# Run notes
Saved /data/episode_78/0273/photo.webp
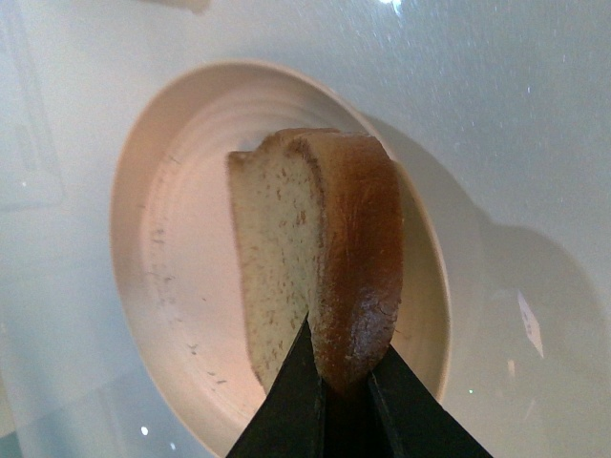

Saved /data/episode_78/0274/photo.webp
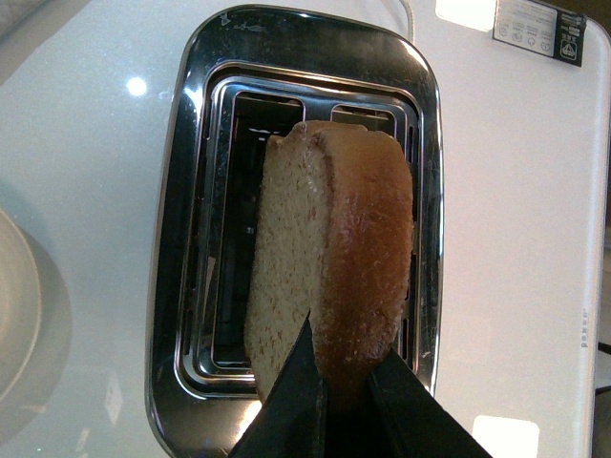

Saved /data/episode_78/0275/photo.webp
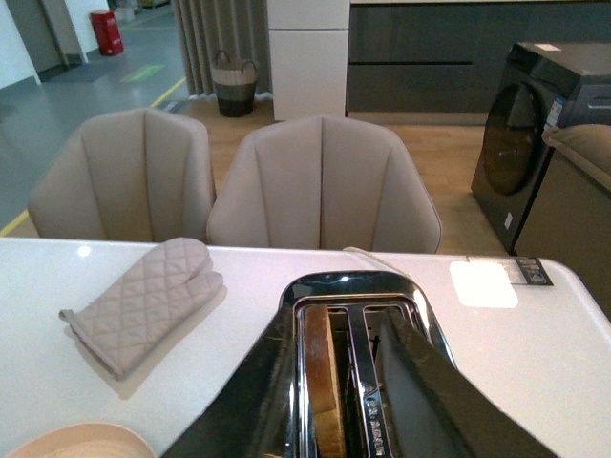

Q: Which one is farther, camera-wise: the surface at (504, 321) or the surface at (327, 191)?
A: The surface at (327, 191).
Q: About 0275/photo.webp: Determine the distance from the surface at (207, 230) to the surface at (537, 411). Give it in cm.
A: Approximately 65.2 cm.
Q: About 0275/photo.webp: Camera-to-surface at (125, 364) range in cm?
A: Approximately 50.7 cm.
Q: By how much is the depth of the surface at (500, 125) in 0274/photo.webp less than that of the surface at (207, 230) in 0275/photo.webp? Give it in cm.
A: 35.1 cm.
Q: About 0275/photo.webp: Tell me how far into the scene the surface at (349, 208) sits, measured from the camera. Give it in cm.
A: Approximately 88.5 cm.
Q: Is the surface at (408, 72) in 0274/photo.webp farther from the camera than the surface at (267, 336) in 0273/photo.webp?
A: Yep.
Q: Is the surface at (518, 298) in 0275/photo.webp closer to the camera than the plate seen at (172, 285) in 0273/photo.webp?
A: Nope.
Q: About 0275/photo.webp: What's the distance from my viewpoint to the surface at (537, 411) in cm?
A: Approximately 48.8 cm.
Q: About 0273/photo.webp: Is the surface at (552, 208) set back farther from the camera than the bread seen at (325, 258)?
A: Yep.
